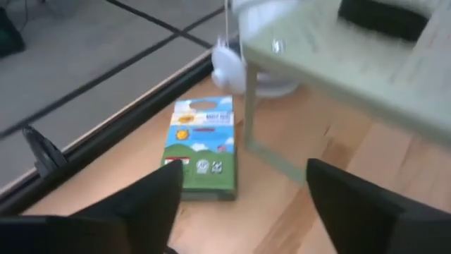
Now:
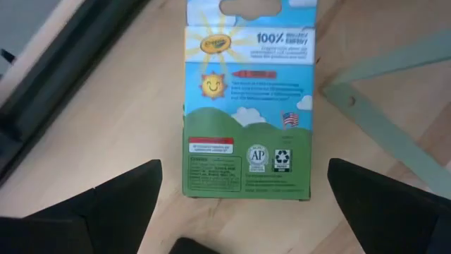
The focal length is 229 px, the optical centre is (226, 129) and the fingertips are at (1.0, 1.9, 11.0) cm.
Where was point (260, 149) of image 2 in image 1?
[204, 162]
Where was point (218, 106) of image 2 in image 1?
[183, 143]
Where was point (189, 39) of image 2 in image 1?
[174, 117]
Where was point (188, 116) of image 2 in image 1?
[167, 148]
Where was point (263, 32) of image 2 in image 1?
[209, 114]
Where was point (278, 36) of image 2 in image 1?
[216, 115]
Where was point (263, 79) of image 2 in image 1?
[208, 131]
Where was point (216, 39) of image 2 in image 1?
[186, 117]
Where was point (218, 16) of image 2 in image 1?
[188, 109]
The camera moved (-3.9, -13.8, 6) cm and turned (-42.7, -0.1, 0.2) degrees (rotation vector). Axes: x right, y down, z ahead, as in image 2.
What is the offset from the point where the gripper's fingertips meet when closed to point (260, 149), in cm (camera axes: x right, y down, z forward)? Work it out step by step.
Match in image 1: (204, 162)
Lens distortion: small
With the camera's turn undone = (204, 162) rotated by (42.7, 0.1, -0.2) degrees = (200, -28)
Shift in y = -28 − 149 = -177 px
Pixels from centre = -28 − 129 = -157 px
Depth = (focal length × move down − pixels from centre × move ahead) / shift = (229 × (-13.8) − (-157) × 6) / (-177) = (-3160.2 − (-942)) / (-177) = -2218.2 / (-177) = 12.5 cm
Right of the camera = (x − centre x) × depth / focal length = (260 − 226) × 12.5 / 229 = 1.9 cm
Down from the camera = (y − centre y) × depth / focal length = (149 − 129) × 12.5 / 229 = 1.1 cm
From the fingertips = (right, down, depth) − fingertips = (1.9, 1.1, 12.5) − (1.0, 1.9, 11.0) = (0.9, -0.8, 1.5) cm
Between the fingers? no
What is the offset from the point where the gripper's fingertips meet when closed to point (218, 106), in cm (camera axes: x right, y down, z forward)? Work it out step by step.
Match in image 1: (183, 143)
Lens distortion: small
With the camera's turn undone = (183, 143) rotated by (42.7, 0.1, -0.2) degrees = (171, -58)
Shift in y = -58 − 106 = -164 px
Pixels from centre = -58 − 129 = -187 px
Depth = (focal length × move down − pixels from centre × move ahead) / shift = (229 × (-13.8) − (-187) × 6) / (-164) = (-3160.2 − (-1122)) / (-164) = -2038.2 / (-164) = 12.4 cm
Right of the camera = (x − centre x) × depth / focal length = (218 − 226) × 12.4 / 229 = -0.4 cm
Down from the camera = (y − centre y) × depth / focal length = (106 − 129) × 12.4 / 229 = -1.2 cm
From the fingertips = (right, down, depth) − fingertips = (-0.4, -1.2, 12.4) − (1.0, 1.9, 11.0) = (-1.4, -3.1, 1.4) cm
Between the fingers? no
